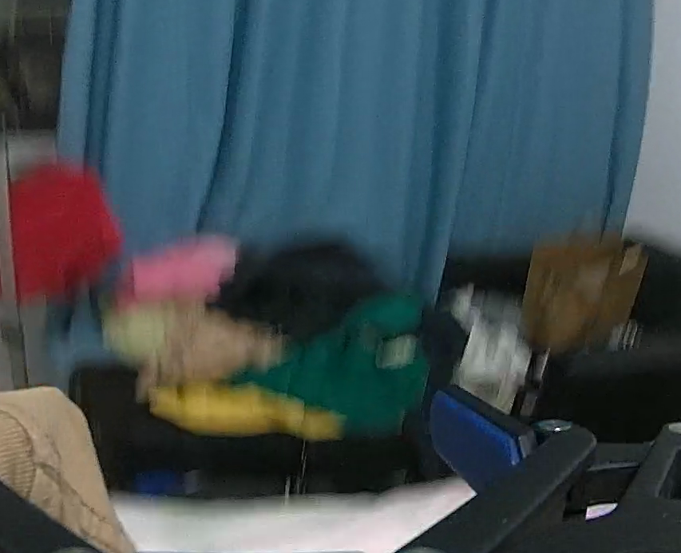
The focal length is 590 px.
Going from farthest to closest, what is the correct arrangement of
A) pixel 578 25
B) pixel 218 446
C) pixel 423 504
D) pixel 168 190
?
pixel 578 25 > pixel 168 190 > pixel 218 446 > pixel 423 504

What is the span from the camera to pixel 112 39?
3.902ft

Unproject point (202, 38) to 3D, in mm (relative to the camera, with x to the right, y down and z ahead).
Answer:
(-301, -538, 1242)

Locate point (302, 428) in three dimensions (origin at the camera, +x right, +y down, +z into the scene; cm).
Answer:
(-6.2, 26.3, 100.9)

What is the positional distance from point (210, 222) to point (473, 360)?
2.208 feet

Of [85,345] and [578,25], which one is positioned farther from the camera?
[578,25]

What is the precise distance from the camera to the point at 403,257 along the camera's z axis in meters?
1.539

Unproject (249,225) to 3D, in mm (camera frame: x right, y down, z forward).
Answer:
(-216, -122, 1402)

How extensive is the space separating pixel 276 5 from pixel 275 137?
31.8 cm

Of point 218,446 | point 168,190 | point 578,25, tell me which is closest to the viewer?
point 218,446

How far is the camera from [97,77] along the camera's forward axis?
1.204m

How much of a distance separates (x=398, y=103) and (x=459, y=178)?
25.5 centimetres

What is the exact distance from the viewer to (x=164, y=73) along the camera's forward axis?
48.62 inches

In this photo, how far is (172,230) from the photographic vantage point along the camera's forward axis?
4.345 ft

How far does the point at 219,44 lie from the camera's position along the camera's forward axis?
126.0 cm

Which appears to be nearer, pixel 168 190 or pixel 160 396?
pixel 160 396

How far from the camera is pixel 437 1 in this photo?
4.566 ft

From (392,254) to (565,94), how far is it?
0.685 meters

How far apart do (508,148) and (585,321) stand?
51.3 centimetres

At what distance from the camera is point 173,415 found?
3.218 ft

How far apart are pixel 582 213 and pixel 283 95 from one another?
0.957 metres

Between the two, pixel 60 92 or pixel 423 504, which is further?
pixel 60 92

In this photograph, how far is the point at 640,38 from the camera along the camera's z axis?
153.9 centimetres
